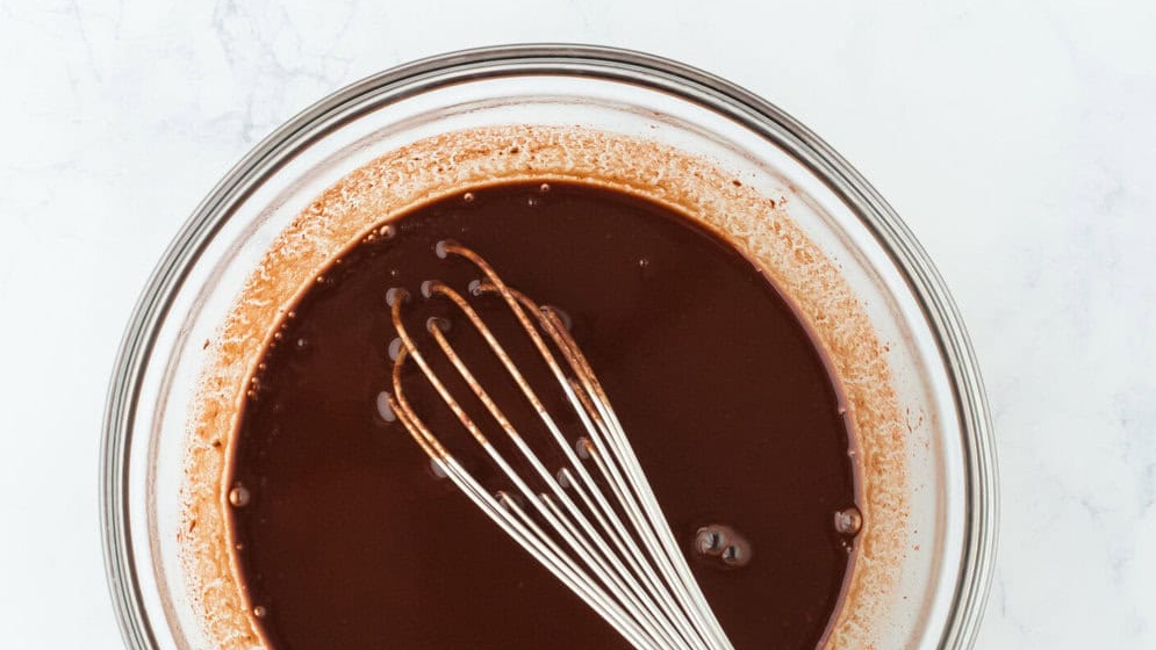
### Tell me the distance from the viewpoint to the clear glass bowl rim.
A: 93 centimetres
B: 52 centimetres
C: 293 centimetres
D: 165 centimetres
B: 52 centimetres

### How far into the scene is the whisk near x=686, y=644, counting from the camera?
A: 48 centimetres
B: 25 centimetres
A: 48 centimetres

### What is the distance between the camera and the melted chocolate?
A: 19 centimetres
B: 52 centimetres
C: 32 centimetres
B: 52 centimetres

